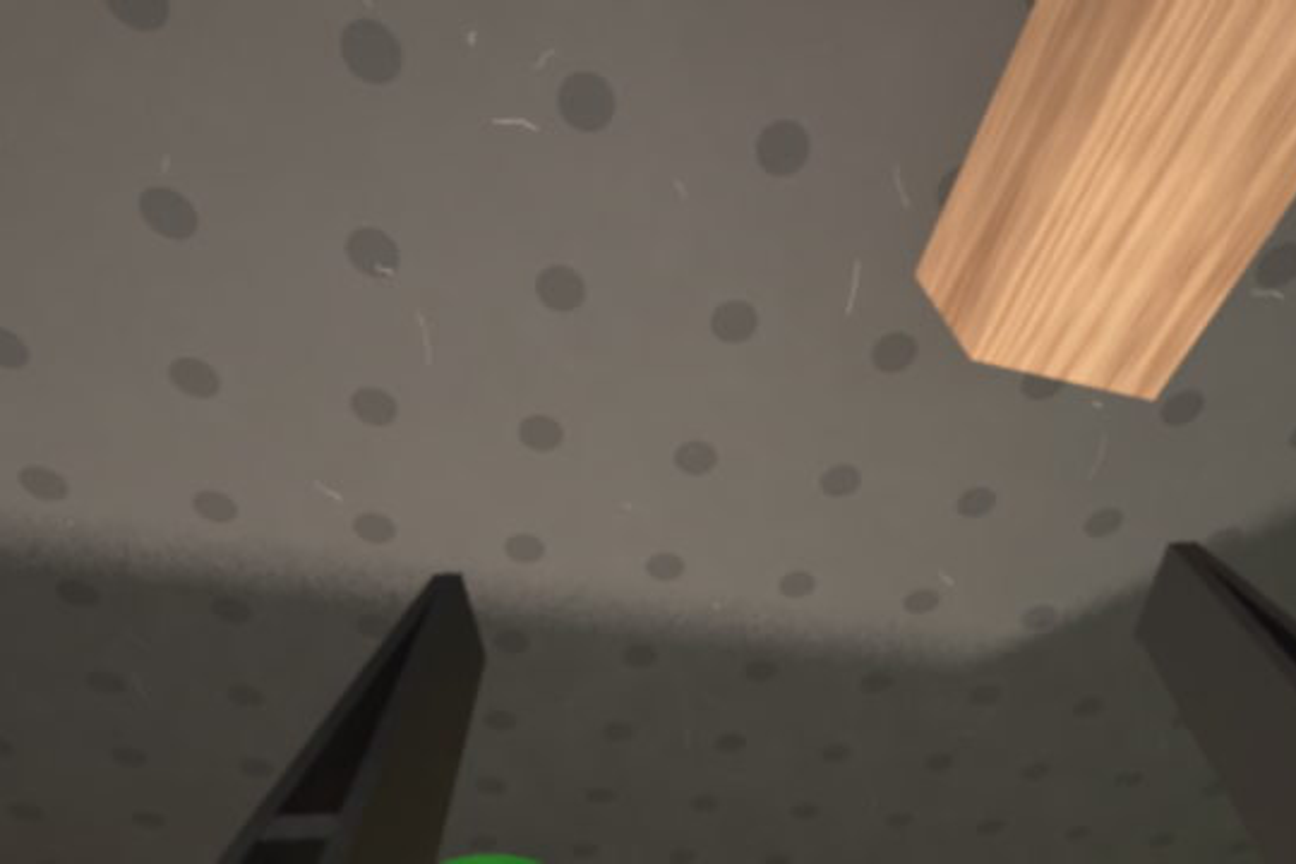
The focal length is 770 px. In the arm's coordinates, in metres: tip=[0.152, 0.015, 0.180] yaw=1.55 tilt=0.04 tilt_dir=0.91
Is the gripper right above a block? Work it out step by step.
Block: at (1141, 174)
Where the gripper would land: (724, 194)
Gap right in the image: about 0.083 m
Gap up in the image: about 0.015 m
Image right, in the arm's axes = (cos(yaw), sin(yaw)) = (cos(1.55), sin(1.55)) = (0.021, 1.000)
Image up, in the arm's axes = (-sin(yaw), cos(yaw)) = (-1.000, 0.021)
Move = gap right * image right + gap up * image up = 0.083 * (0.021, 1.000) + 0.015 * (-1.000, 0.021) = (-0.013, 0.083) m
Target = tip + move = (0.152, 0.015) + (-0.013, 0.083) = (0.139, 0.098) m
Distance to move = sqrt((-0.013)^2 + 0.083^2) = 0.084 m
Lined up (within 0.02 m)? 0.084 >= 0.02, so no
